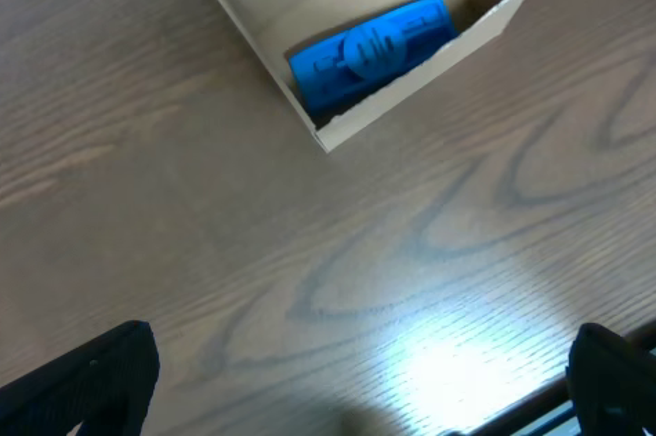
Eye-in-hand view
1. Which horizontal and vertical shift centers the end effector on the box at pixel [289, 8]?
0.06 metres to the left, then 0.04 metres up
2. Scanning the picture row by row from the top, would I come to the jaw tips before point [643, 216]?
No
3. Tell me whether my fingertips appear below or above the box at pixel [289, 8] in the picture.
Below
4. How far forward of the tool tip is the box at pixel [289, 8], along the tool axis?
Approx. 0.37 metres
